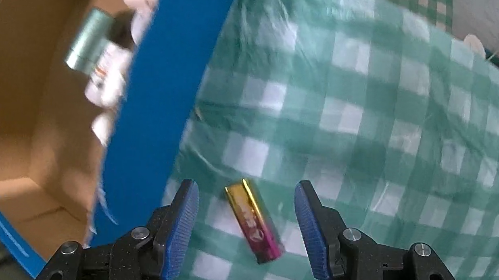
Operator: Quick check: width of the gold-and-pink battery at <253, 220> (mm)? Roughly is fine.
Robot: 26 mm
Operator: Need depth of the gold-and-pink battery at <253, 220> from the camera. Measure in mm. Roughly is fine.
Robot: 199 mm
